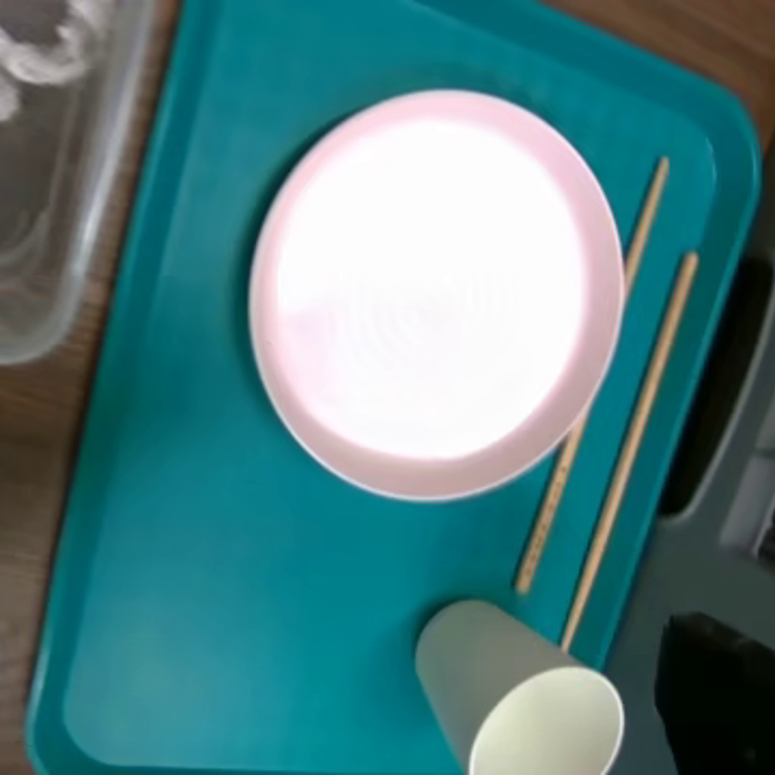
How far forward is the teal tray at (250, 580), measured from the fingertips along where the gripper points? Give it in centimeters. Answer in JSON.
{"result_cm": 19.4}

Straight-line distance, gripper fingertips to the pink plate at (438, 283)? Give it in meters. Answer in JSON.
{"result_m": 0.259}

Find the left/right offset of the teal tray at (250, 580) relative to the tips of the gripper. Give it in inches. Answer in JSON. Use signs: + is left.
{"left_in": 1.4}

